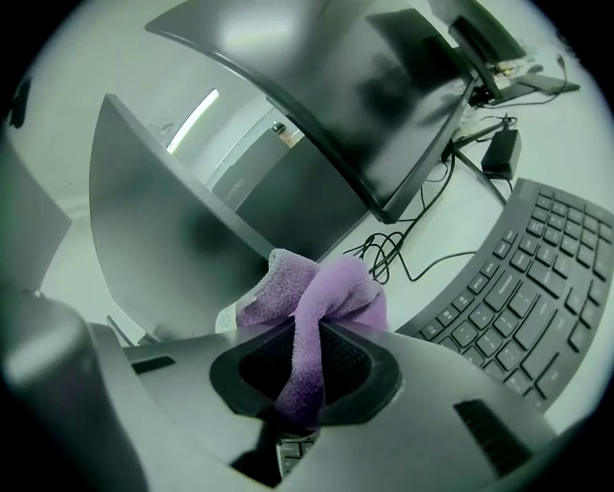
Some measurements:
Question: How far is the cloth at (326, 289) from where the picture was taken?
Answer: 106 mm

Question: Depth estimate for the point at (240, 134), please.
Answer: 2111 mm

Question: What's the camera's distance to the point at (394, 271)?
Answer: 193 mm

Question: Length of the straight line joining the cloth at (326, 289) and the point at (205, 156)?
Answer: 3279 mm

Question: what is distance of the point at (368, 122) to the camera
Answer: 87 mm

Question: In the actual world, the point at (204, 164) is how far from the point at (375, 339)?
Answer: 3303 mm

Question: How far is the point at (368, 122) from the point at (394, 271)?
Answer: 188 mm

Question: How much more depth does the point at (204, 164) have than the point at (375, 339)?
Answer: 2138 mm

